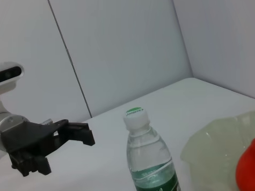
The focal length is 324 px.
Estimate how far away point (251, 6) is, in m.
0.656
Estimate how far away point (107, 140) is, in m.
0.763
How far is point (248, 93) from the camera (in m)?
0.777
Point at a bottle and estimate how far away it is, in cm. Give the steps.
Location: (151, 159)
Endpoints: (126, 157), (167, 146)
Apparent size = √((167 − 126)² + (157 − 146)²) = 42 px
True size ≈ 5.6 cm
Depth = focal length × true size / apparent size = 324 × 5.6 / 42 = 43.2 cm
